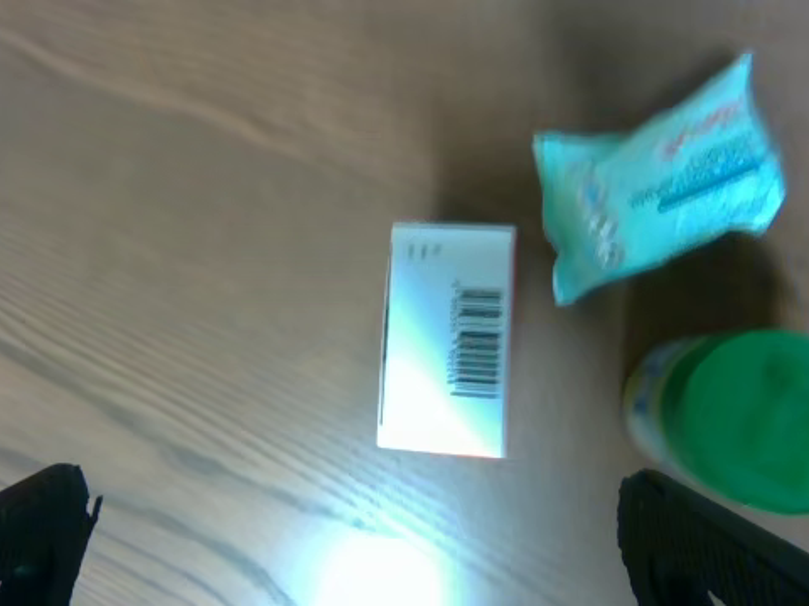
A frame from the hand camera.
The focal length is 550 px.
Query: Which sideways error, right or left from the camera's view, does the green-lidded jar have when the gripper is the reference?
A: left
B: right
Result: B: right
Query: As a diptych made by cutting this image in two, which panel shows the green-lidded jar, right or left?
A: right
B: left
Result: A: right
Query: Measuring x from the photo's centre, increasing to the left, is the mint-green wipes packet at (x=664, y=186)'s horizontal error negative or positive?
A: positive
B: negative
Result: B: negative
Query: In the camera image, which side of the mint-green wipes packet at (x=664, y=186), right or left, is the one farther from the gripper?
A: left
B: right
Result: B: right
